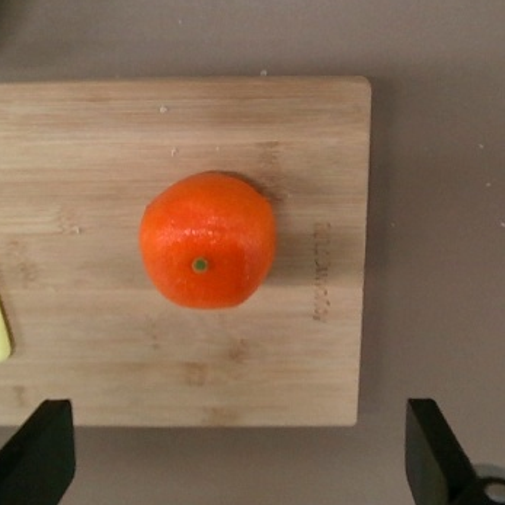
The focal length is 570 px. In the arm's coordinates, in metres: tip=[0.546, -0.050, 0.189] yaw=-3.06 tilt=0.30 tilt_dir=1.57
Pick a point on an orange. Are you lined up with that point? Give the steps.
Orange: pixel (208, 227)
Spot straight below the gripper: (262, 215)
Offset right in the image ~ -0.026 m
Offset up in the image ~ 0.002 m
Image right, in the arm's axes = (cos(yaw), sin(yaw)) = (cos(-3.06), sin(-3.06)) = (-0.997, -0.082)
Image up, in the arm's axes = (-sin(yaw), cos(yaw)) = (0.082, -0.997)
Move = offset right * image right + offset up * image up = -0.026 * (-0.997, -0.082) + 0.002 * (0.082, -0.997) = (0.026, 0.000) m
New position = tip + move = (0.546, -0.050) + (0.026, 0.000) = (0.572, -0.050) m
Length of the move = sqrt(0.026**2 + 0.000**2) = 0.026 m
Lined up (within 0.02 m)? 0.026 >= 0.02, so no
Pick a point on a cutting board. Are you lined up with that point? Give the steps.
Cutting board: pixel (70, 159)
Spot straight below the gripper: (262, 215)
Offset right in the image ~ -0.112 m
Offset up in the image ~ 0.021 m
Image right, in the arm's axes = (cos(yaw), sin(yaw)) = (cos(-3.06), sin(-3.06)) = (-0.997, -0.082)
Image up, in the arm's axes = (-sin(yaw), cos(yaw)) = (0.082, -0.997)
Move = offset right * image right + offset up * image up = -0.112 * (-0.997, -0.082) + 0.021 * (0.082, -0.997) = (0.113, -0.012) m
New position = tip + move = (0.546, -0.050) + (0.113, -0.012) = (0.659, -0.062) m
Length of the move = sqrt(0.113**2 + (-0.012)**2) = 0.114 m
Lined up (within 0.02 m)? 0.114 >= 0.02, so no
